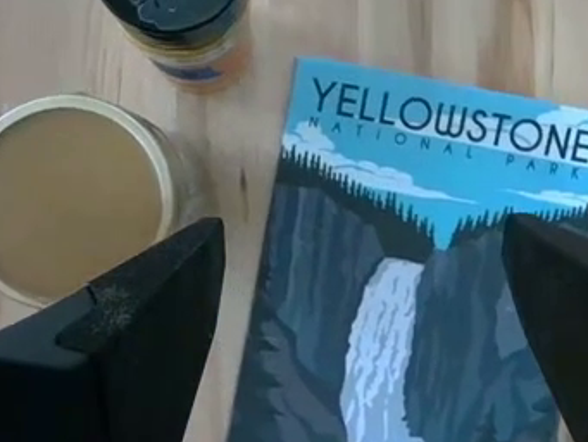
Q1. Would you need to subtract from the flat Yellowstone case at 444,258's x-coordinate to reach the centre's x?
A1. yes

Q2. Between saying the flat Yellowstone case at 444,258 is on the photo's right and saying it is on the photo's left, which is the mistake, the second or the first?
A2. the second

